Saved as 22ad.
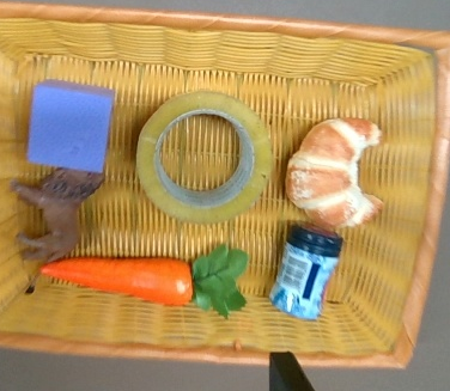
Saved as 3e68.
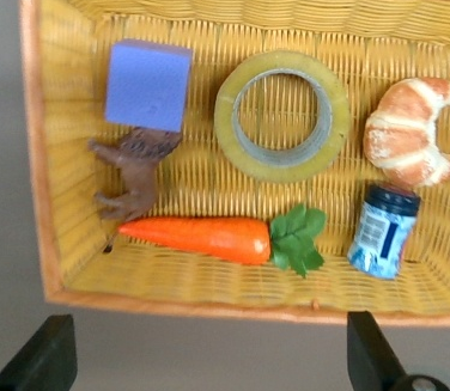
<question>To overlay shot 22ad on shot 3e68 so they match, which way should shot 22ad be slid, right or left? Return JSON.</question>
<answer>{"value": "right"}</answer>
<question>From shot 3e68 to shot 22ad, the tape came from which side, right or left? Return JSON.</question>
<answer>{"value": "right"}</answer>
